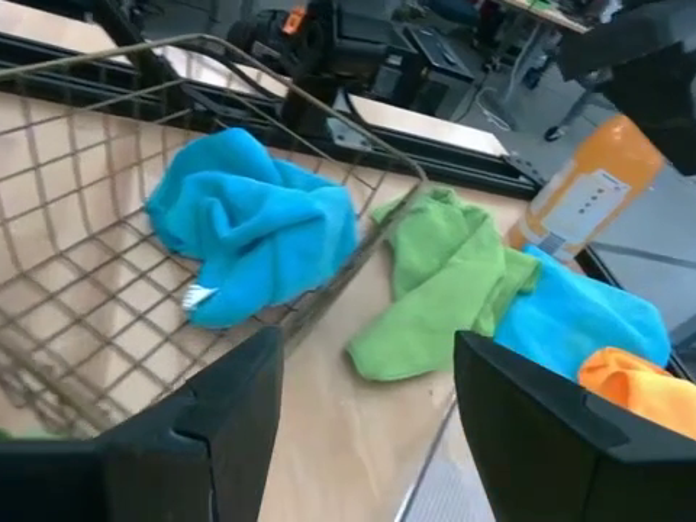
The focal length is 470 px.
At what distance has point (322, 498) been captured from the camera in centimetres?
28.2

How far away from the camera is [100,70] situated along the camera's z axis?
46.4cm

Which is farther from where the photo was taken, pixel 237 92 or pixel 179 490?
pixel 237 92

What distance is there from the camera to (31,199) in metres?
0.345

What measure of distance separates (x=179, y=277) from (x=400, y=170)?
0.329 metres

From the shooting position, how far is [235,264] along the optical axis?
12.74 inches

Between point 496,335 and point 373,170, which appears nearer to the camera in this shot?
point 496,335

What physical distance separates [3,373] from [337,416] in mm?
203

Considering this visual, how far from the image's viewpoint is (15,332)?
0.899 ft

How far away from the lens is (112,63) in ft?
1.546

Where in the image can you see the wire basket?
[22, 190]

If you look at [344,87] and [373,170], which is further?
[373,170]

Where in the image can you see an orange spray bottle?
[586,180]

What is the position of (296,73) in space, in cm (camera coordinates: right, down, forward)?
(-5.5, -19.7, 49.0)

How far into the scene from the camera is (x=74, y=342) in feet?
0.936

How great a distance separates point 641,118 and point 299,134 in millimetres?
336

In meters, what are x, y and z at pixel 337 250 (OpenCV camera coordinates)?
(-0.008, -0.008, 0.340)

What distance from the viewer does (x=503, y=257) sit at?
0.458m

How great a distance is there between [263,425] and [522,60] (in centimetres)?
380.4
